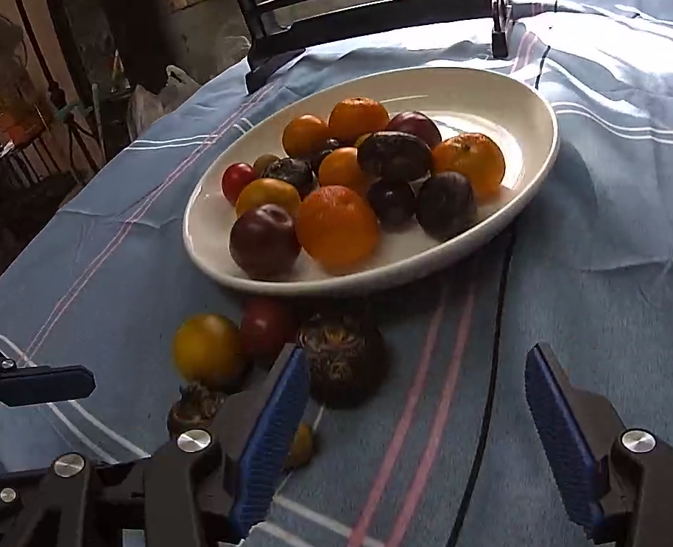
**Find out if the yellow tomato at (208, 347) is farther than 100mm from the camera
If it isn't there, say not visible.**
Yes.

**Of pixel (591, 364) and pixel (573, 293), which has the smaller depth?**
Pixel (591, 364), it seems.

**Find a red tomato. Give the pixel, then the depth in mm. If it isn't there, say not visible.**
(266, 325), 212mm

